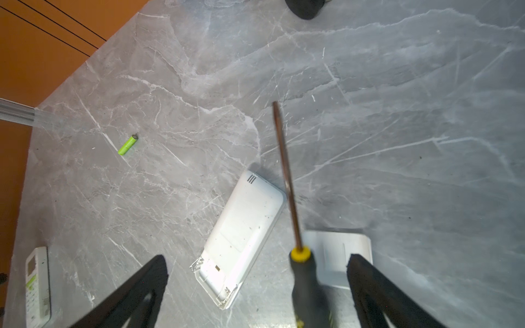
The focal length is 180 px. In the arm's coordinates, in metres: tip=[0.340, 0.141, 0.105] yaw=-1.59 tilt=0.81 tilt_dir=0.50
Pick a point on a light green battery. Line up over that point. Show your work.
Light green battery: pixel (132, 140)
Spot straight below the gripper: (297, 235)
Offset right in the picture: about -0.274 m
Offset up in the picture: about 0.125 m
Picture right, in the arm's axes = (cos(yaw), sin(yaw)) = (cos(-1.59), sin(-1.59)) = (-0.019, -1.000)
Picture up, in the arm's axes = (-sin(yaw), cos(yaw)) = (1.000, -0.019)
Move = offset right * picture right + offset up * picture up = -0.274 * (-0.019, -1.000) + 0.125 * (1.000, -0.019) = (0.130, 0.272) m
New position = tip + move = (0.340, 0.141) + (0.130, 0.272) = (0.470, 0.413) m
Distance to move = sqrt(0.130^2 + 0.272^2) = 0.301 m
Lined up already (within 0.02 m)? 0.301 >= 0.02, so no
